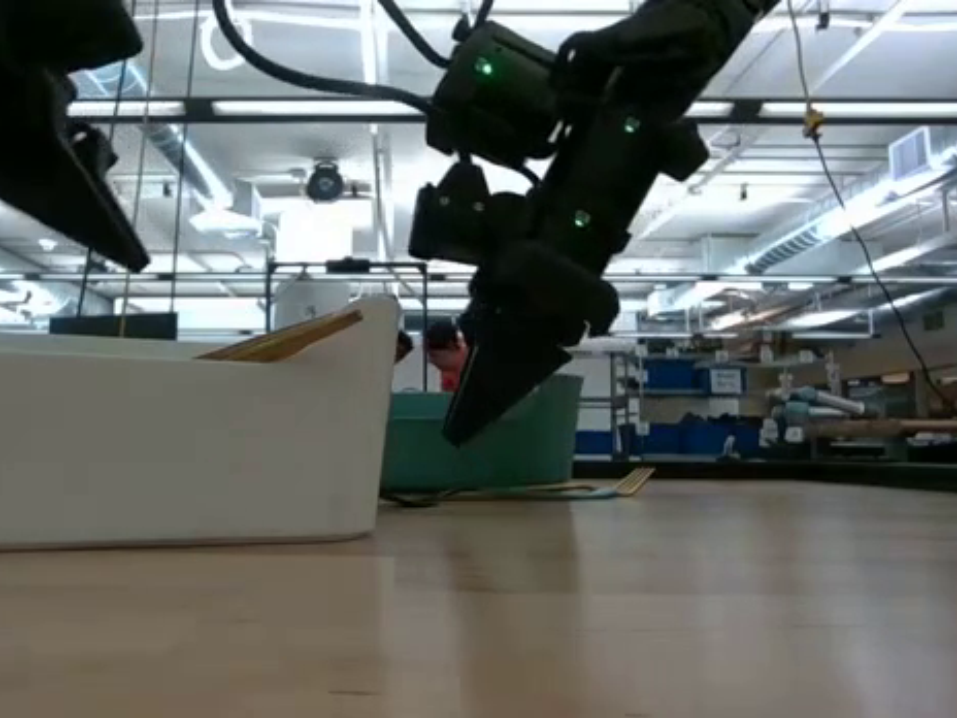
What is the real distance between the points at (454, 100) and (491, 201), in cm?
6.6
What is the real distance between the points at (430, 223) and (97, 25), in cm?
18.6
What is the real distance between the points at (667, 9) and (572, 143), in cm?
8.3
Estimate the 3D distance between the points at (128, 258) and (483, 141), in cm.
20.6
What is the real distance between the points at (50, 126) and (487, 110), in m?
0.221
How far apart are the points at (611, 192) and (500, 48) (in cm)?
10.4
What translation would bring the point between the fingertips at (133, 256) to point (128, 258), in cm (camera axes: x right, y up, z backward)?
-0.8, 0.2, -1.5
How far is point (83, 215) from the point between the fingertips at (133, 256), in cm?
3.3
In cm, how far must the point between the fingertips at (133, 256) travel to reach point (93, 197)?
3.6
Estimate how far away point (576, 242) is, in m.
0.362
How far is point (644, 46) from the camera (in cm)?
35.8
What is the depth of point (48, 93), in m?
0.279
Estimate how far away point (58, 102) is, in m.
0.287
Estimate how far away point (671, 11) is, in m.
0.354
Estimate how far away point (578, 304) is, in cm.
29.7
